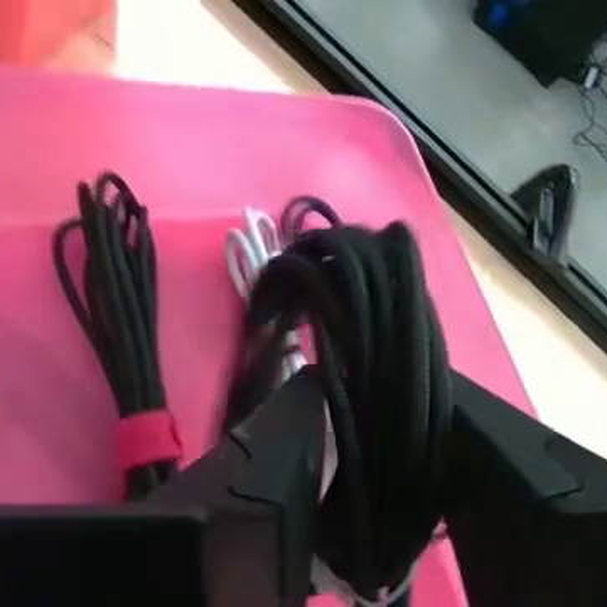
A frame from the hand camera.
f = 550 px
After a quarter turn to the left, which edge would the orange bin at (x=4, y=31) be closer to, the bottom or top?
bottom
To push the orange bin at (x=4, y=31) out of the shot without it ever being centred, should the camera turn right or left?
right
